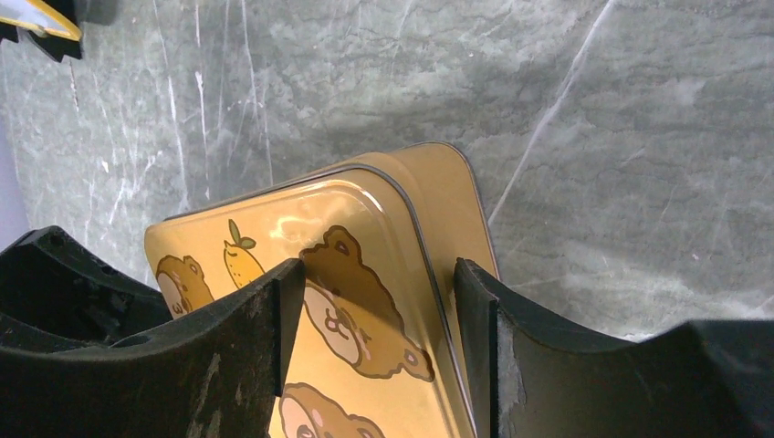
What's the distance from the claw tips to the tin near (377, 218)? Something like 3.1 centimeters.
